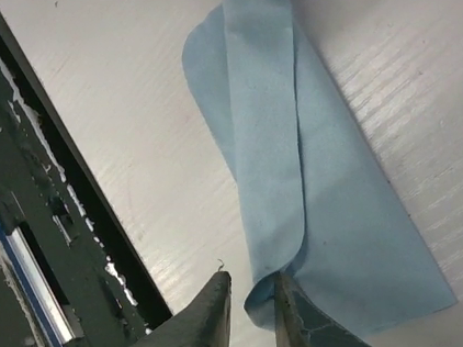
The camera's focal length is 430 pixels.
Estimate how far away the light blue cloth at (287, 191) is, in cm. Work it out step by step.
Actual span ≈ 13.4 cm
Edges: (196, 27), (368, 335)
Span in pixels = √((368 - 196)² + (335 - 27)²) = 353 px
Distance from the camera = focal length × actual span / span in pixels = 430 × 13.4 / 353 = 16.3 cm
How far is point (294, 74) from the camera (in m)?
0.148
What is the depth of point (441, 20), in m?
0.129
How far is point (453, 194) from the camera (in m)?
0.132
